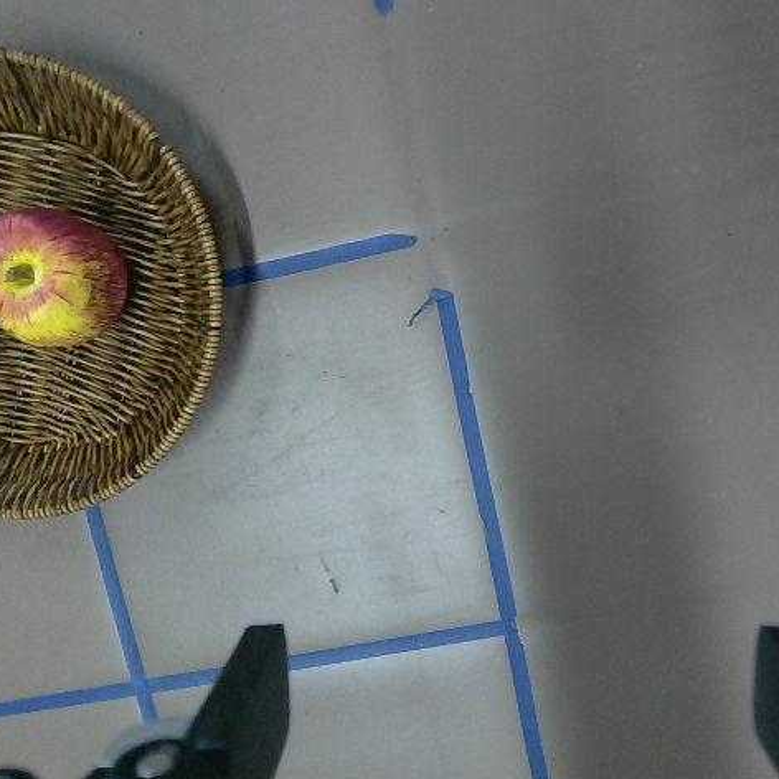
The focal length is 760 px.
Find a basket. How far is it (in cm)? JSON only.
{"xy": [53, 429], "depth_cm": 45.0}
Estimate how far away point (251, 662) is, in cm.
13.2
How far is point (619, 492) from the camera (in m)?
0.440
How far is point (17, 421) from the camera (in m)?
0.451
